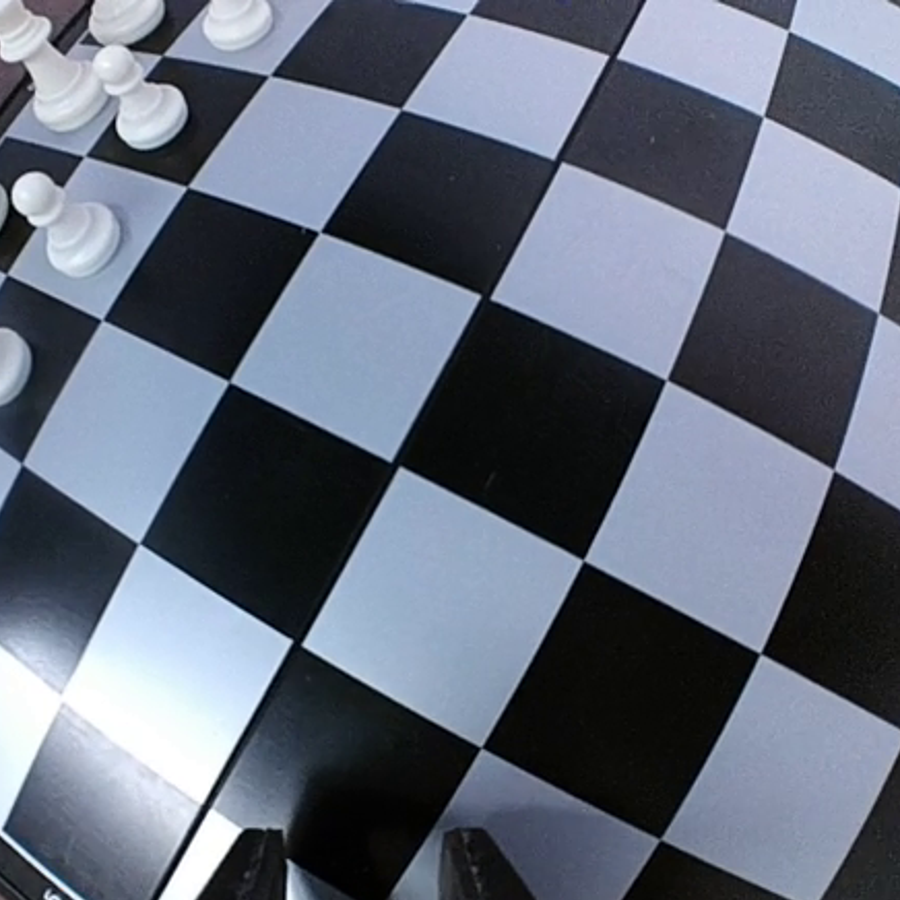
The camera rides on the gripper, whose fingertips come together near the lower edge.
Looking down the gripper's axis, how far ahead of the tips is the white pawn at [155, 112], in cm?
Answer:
Approximately 8.4 cm
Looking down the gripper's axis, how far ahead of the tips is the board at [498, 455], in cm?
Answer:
Approximately 3.6 cm
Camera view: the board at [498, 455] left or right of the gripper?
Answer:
Right
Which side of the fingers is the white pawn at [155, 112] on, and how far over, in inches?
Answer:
1.7 in left
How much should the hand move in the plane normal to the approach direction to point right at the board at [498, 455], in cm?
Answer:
2.1 cm right, 4.9 cm up
